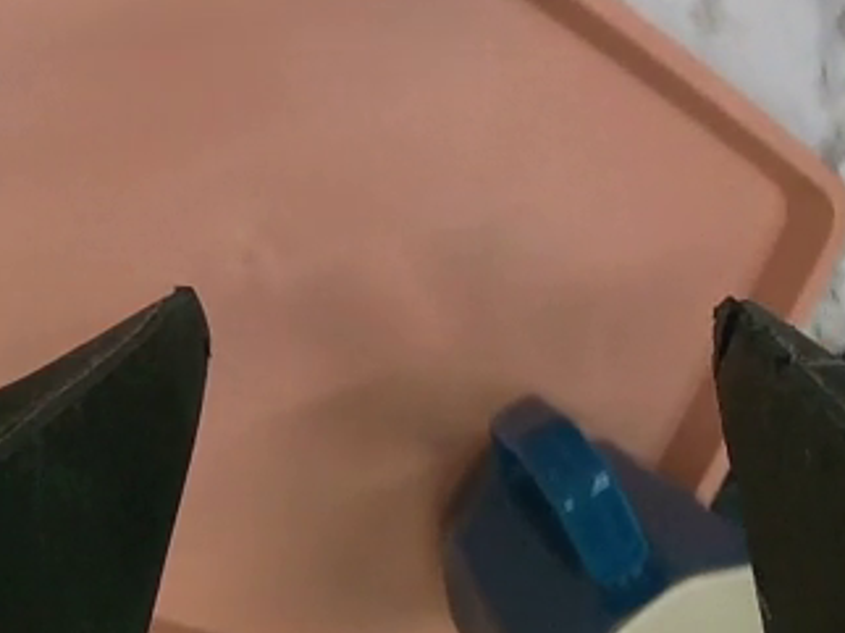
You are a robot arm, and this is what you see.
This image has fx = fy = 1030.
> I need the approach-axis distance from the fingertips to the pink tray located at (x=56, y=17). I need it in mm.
116 mm.
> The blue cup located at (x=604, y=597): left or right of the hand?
Right.
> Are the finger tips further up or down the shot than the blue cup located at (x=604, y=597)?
Up.
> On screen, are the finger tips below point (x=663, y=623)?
No.
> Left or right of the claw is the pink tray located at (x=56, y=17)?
Left.
